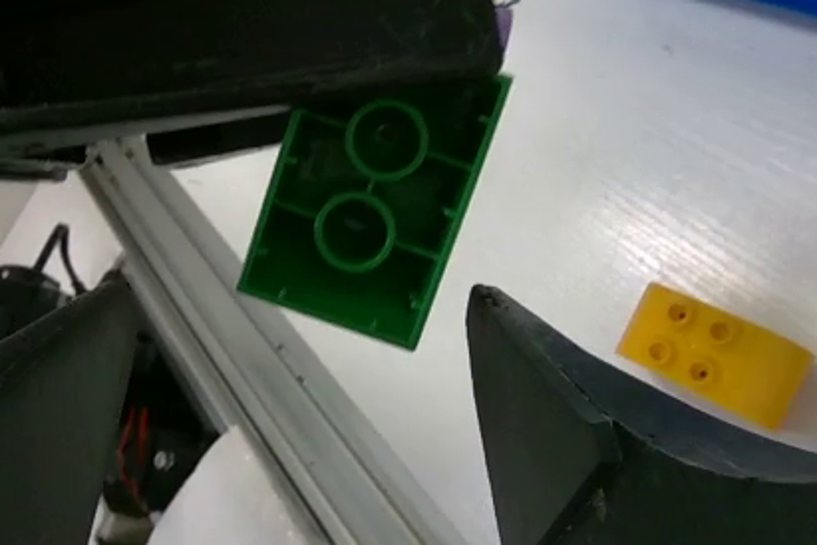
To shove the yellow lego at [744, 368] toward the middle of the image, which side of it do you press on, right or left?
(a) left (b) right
b
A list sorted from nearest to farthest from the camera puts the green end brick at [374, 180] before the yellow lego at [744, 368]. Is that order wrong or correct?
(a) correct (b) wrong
a
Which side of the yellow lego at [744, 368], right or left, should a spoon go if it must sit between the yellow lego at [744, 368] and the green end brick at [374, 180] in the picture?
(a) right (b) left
b
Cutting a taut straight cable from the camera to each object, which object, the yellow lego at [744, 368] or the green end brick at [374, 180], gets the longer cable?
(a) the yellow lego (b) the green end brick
a
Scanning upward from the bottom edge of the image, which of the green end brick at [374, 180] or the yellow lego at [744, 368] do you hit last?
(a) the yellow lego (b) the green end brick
b
